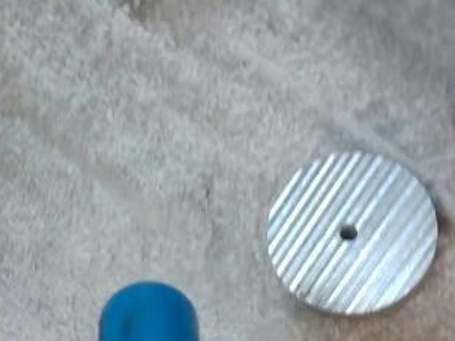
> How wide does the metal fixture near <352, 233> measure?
Measured across, the metal fixture near <352, 233> comes to 1.9 inches.
